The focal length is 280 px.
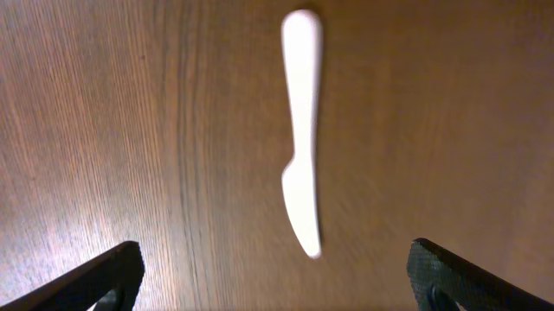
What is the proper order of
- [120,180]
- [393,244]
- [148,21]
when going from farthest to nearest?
[393,244] > [120,180] > [148,21]

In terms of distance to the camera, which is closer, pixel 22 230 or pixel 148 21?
pixel 148 21

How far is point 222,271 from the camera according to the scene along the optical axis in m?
0.232

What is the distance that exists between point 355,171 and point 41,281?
26.9cm

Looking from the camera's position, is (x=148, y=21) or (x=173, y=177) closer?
(x=148, y=21)

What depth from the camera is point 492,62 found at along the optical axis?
0.191 meters

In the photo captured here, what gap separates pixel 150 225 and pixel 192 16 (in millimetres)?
155

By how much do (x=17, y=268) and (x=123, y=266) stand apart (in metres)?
0.222

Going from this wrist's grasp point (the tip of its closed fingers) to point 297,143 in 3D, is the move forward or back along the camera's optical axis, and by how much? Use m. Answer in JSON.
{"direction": "forward", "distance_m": 0.106}

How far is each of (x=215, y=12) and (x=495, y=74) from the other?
0.640ft

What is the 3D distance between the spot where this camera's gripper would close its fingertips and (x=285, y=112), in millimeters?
119

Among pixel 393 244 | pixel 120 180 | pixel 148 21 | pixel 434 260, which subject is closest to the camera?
pixel 434 260

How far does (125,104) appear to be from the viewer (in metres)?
0.190

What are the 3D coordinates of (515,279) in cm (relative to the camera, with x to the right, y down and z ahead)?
(20.9, 10.9, 24.5)

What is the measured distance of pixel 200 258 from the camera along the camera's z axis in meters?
0.227

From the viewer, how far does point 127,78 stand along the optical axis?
0.609ft

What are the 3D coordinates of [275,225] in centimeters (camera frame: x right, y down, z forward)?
(-0.2, 5.4, 22.1)

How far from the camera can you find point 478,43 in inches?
7.38

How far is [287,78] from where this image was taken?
188 millimetres

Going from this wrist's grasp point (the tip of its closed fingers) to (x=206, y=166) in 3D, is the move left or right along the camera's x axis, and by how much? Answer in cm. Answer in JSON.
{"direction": "left", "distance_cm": 5.1}

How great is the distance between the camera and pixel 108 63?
18.2cm

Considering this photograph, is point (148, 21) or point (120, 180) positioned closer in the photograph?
point (148, 21)

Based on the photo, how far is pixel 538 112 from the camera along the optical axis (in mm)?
203

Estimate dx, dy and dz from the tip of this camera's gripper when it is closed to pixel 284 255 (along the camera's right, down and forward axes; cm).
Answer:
(0.6, 4.7, 13.4)

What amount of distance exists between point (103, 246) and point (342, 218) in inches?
7.51

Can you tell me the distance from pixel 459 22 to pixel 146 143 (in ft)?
0.746

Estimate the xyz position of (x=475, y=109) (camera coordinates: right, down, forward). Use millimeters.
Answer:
(142, -34, 200)
